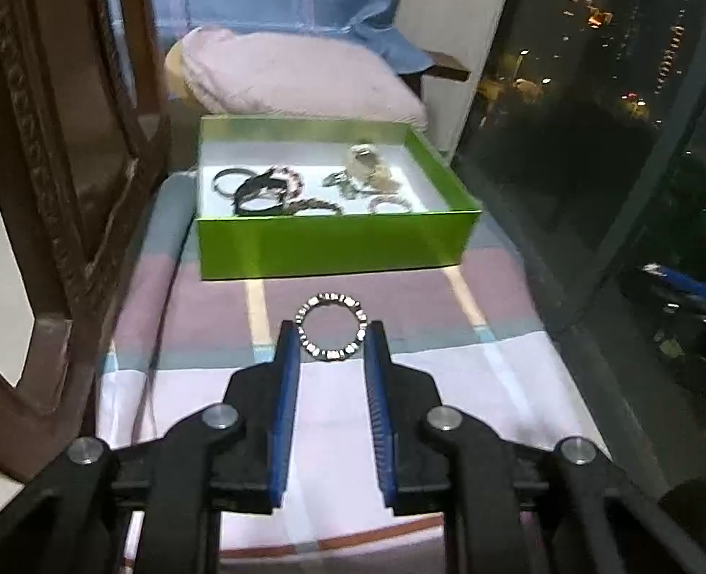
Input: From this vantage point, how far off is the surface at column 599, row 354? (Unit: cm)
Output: about 90.8 cm
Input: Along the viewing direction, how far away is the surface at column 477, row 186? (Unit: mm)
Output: about 1417 mm
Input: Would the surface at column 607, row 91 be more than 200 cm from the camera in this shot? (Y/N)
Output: N
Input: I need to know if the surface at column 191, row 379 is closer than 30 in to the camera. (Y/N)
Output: Y
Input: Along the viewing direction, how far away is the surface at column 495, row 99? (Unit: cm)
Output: about 128.5 cm
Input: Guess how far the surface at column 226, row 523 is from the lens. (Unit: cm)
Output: about 25.3 cm
